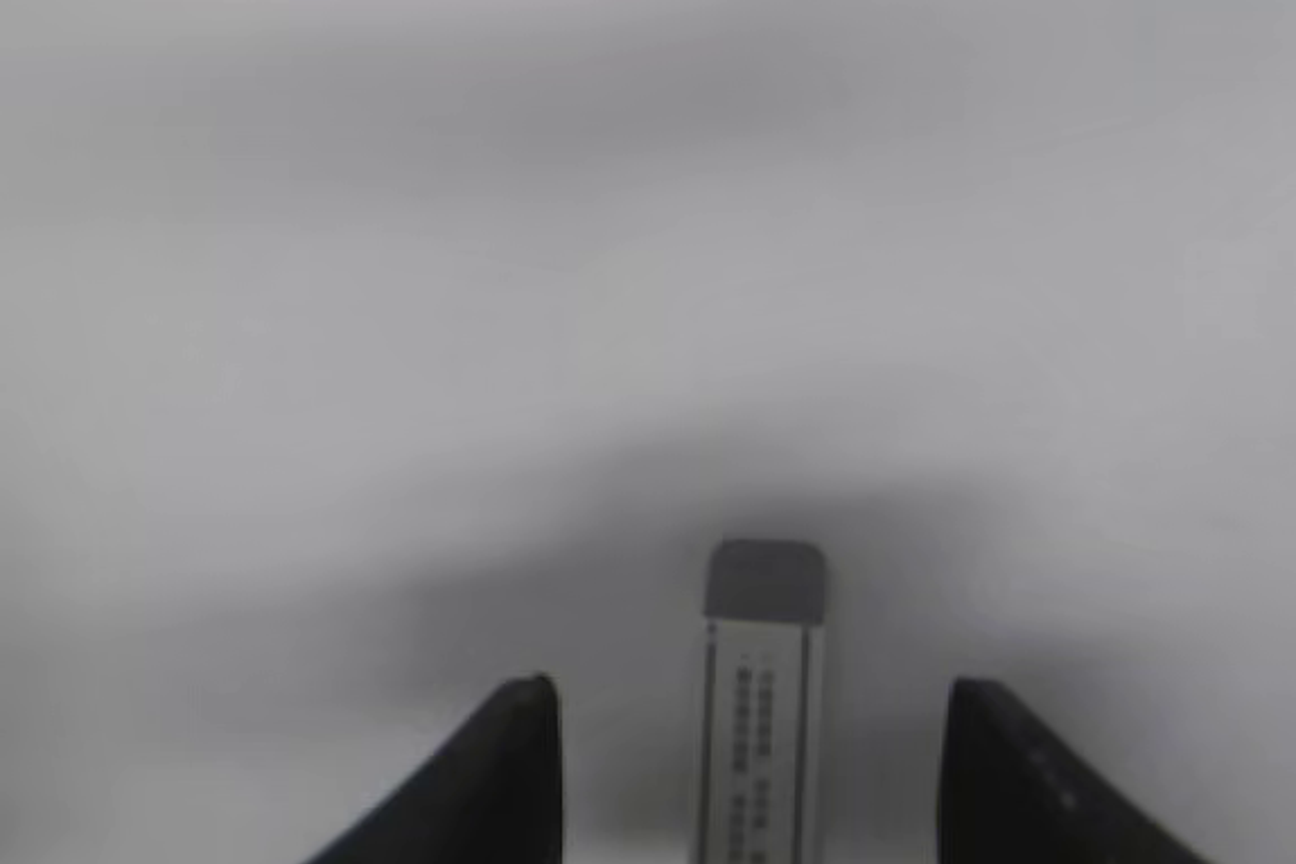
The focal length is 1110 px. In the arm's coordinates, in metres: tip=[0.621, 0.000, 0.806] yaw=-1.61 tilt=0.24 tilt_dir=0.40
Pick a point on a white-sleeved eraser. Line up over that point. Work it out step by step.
White-sleeved eraser: pixel (762, 806)
Spot straight below the gripper: (761, 723)
Gap right in the picture ≈ 0.000 m
Gap up in the picture ≈ -0.010 m
Picture right, in the arm's axes = (cos(yaw), sin(yaw)) = (cos(-1.61), sin(-1.61)) = (-0.039, -0.999)
Picture up, in the arm's axes = (-sin(yaw), cos(yaw)) = (0.999, -0.039)
Move = gap right * picture right + gap up * picture up = 0.000 * (-0.039, -0.999) + (-0.010) * (0.999, -0.039) = (-0.010, 0.000) m
Goal = tip + move = (0.621, 0.000) + (-0.010, 0.000) = (0.611, 0.000) m
Distance to move = sqrt((-0.010)^2 + 0.000^2) = 0.010 m
Lined up before moving (within 0.02 m)? 0.010 < 0.02, so yes
